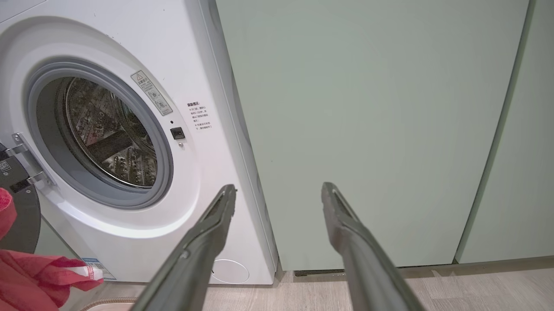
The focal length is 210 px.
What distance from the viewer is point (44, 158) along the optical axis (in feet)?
1.51

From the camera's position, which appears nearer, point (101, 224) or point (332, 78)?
point (332, 78)

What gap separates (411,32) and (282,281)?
2.125 feet

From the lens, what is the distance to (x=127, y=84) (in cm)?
36.2

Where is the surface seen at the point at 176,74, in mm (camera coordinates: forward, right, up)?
(327, -157, 130)

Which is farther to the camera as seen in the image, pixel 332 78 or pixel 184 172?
pixel 184 172

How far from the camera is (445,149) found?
14.11 inches

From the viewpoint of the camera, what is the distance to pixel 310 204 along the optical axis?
43.6 centimetres

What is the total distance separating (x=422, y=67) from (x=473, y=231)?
1.259ft

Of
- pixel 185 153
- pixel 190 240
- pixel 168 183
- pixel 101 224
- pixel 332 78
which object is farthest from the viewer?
pixel 101 224

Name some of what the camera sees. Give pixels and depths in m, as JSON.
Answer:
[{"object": "white washing machine", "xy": [181, 65], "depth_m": 0.320}]

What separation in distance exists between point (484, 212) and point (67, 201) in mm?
971

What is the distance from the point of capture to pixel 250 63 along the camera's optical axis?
0.32 meters

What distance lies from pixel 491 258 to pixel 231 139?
648mm

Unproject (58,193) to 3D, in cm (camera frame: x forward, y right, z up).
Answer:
(52.0, -56.0, -9.2)

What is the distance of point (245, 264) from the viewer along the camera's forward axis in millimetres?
543

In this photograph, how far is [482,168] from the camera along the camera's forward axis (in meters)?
0.37

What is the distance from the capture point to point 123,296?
0.66 m
